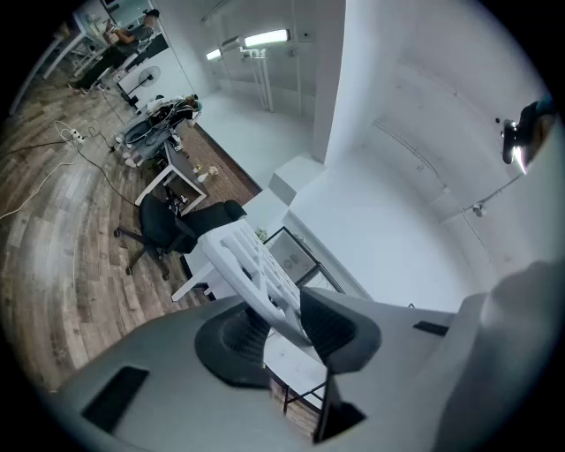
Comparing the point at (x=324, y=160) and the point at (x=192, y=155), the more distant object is the point at (x=192, y=155).
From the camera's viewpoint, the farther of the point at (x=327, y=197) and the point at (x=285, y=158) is the point at (x=285, y=158).
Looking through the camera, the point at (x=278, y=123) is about 2.1 m away.
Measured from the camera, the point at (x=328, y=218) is 1.4 m away.
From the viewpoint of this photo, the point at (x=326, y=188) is 1.5 m away.
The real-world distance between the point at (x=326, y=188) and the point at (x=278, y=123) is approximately 1.6 m.
